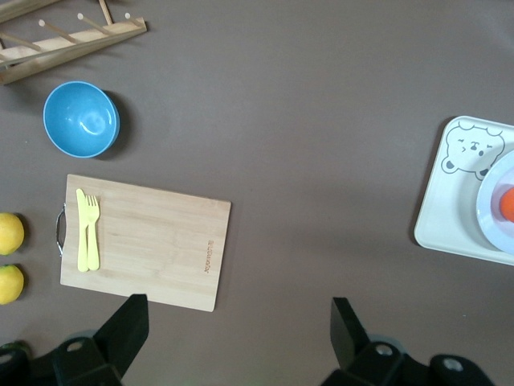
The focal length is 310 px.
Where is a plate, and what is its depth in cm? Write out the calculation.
Pixel: (496, 228)
Opposite edges: (495, 164), (495, 245)
Size in the image = 245 - 164 = 81 px
Actual size ≈ 16.4 cm
Depth = focal length · actual size / size in the image = 310 · 16.4 / 81 = 62.8 cm
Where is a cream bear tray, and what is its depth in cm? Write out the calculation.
Pixel: (474, 142)
Opposite edges: (462, 254), (489, 122)
Size in the image = √((489 - 462)² + (254 - 122)²) = 135 px
Actual size ≈ 26.6 cm
Depth = focal length · actual size / size in the image = 310 · 26.6 / 135 = 61.1 cm
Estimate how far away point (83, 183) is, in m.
0.62
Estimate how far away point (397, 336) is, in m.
0.67
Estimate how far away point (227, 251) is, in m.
0.65
